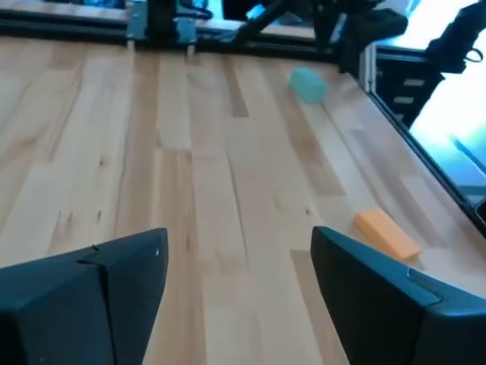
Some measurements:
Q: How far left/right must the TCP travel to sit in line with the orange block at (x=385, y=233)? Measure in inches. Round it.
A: 7 inches right
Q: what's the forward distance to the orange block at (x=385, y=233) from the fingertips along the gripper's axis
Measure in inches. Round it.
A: ~8 inches
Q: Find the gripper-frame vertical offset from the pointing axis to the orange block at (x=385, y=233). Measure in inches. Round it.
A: 4 inches down
